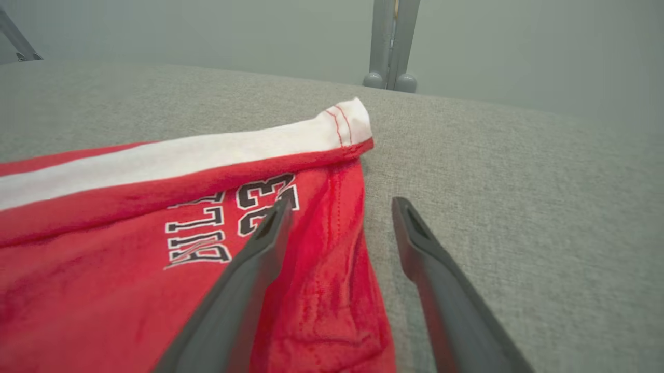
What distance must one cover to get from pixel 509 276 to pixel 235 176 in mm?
131

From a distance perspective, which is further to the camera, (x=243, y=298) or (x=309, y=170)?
(x=309, y=170)

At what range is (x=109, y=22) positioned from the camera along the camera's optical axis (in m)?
0.564

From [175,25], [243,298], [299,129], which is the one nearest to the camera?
[243,298]

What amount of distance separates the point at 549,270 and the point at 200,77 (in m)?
0.300

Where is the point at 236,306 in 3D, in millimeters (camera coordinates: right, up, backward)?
(-24, -31, -64)

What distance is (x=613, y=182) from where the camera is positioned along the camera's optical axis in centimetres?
14.5

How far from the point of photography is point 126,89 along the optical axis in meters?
0.230

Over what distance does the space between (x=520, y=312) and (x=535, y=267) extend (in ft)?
0.077

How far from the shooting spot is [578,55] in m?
0.400

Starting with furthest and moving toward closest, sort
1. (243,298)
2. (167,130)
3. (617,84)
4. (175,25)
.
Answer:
(175,25) → (617,84) → (167,130) → (243,298)

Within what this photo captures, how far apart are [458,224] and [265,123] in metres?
0.140

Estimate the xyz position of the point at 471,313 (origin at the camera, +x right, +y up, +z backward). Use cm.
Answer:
(3.3, -3.1, -6.1)

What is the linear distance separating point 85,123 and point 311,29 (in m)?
0.409

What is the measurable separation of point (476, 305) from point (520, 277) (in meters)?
0.063

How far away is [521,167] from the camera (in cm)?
15.3

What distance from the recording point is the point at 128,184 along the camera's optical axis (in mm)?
115

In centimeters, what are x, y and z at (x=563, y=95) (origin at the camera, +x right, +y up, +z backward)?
(41.8, 16.5, -45.0)

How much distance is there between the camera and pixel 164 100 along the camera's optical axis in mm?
213

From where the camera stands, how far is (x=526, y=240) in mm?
118

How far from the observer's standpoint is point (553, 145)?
171 mm

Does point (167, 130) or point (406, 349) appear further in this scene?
point (167, 130)

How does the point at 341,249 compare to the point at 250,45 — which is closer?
the point at 341,249
